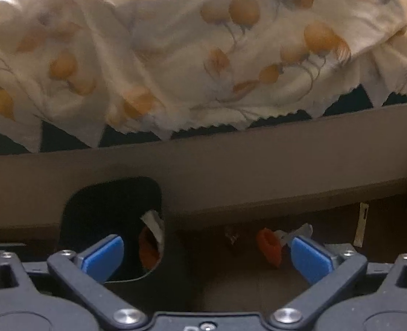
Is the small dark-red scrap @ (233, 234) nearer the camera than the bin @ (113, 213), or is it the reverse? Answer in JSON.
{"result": "bin"}
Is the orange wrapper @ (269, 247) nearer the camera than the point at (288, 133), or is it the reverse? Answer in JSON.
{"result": "point at (288, 133)"}
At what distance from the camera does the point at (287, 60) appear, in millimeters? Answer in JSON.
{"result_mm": 359}
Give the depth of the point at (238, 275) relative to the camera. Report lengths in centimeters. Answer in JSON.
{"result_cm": 62.3}
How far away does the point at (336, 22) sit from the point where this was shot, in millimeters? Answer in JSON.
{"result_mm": 333}
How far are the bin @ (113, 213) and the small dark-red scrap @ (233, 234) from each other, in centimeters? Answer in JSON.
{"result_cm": 31.8}
